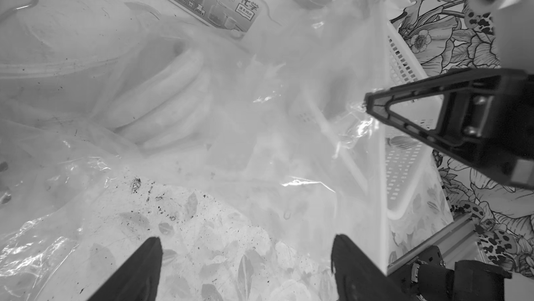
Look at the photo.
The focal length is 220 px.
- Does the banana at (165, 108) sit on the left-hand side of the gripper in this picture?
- Yes
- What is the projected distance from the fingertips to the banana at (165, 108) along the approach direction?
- 8.0 inches
